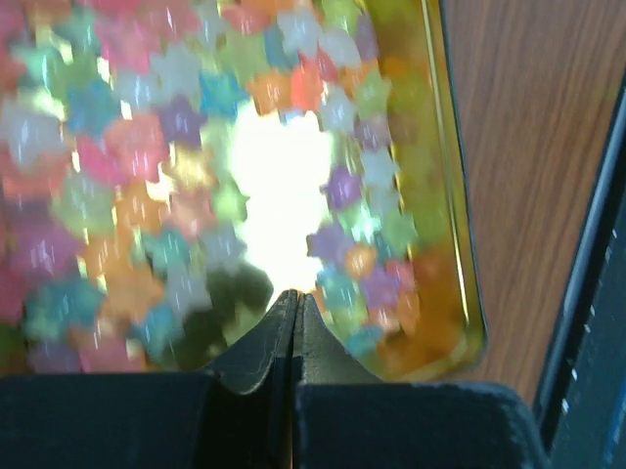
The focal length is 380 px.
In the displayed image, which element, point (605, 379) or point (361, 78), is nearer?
point (361, 78)

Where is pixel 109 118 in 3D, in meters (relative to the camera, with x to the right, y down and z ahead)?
(-0.076, -0.043, 0.136)

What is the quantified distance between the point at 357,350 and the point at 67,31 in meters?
0.170

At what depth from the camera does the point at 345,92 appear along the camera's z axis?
0.173 meters

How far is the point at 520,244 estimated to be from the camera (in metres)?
0.243

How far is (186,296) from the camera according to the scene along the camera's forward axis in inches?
6.06

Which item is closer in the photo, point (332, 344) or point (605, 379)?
point (332, 344)

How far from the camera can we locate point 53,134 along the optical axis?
0.423 feet

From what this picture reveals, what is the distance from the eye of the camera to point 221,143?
15.5cm

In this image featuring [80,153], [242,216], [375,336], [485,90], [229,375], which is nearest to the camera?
[229,375]

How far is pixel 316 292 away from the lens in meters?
0.174

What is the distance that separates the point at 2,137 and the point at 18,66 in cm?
2.4

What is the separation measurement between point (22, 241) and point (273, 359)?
106 mm

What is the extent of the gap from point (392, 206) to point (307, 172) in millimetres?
46

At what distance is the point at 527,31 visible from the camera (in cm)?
23.2

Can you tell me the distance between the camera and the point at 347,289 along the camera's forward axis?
0.588 ft

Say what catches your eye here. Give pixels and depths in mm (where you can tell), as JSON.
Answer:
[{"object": "candies", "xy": [127, 147], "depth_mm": 139}, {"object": "gold tin", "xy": [460, 224]}]

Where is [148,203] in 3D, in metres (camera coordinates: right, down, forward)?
(-0.066, -0.013, 0.145)
